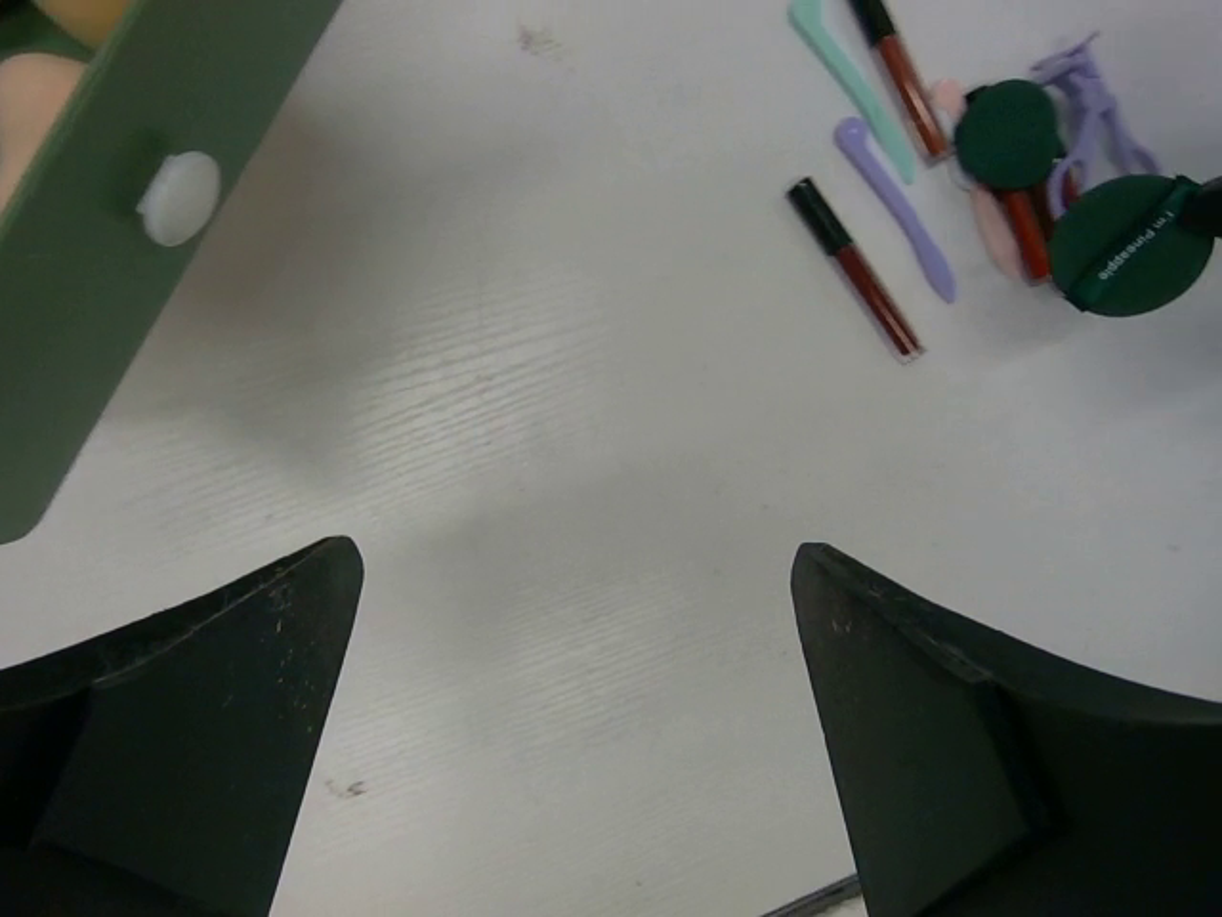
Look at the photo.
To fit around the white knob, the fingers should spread 1.5 cm.
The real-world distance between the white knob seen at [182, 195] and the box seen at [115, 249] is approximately 1.7 cm.
